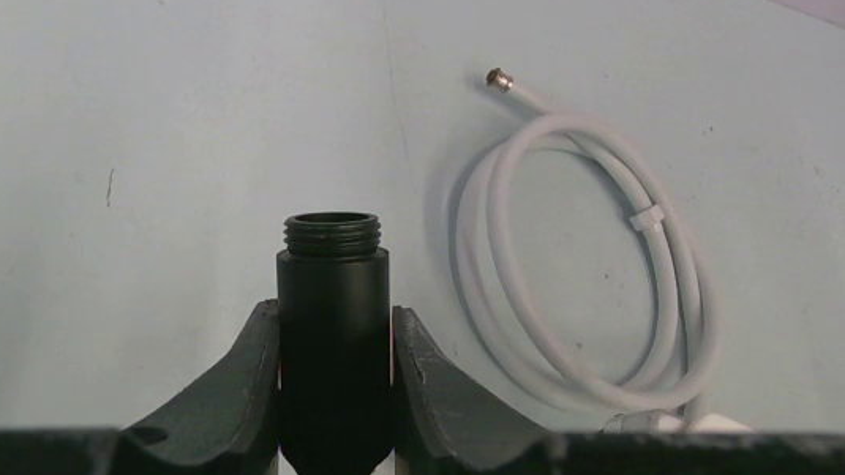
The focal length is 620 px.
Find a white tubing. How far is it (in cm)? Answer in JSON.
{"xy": [569, 385], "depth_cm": 43.0}
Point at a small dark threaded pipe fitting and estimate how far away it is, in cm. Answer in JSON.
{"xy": [334, 264], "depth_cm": 12.5}
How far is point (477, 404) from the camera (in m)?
0.091
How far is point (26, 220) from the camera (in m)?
0.335
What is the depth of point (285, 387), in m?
0.127
